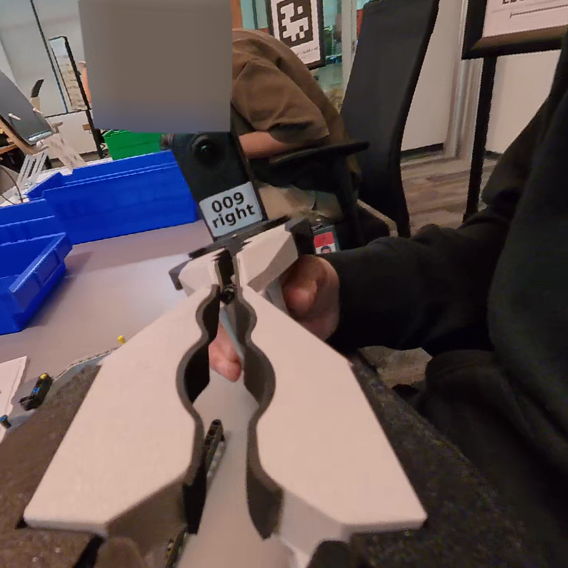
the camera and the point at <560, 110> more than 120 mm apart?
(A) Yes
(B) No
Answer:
(A)
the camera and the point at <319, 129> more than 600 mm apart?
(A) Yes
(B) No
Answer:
(A)
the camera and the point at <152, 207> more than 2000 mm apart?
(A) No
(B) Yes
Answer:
(A)
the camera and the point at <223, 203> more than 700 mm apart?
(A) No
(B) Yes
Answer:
(A)
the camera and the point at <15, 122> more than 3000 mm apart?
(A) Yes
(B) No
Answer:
(B)
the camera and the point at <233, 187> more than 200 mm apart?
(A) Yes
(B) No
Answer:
(A)
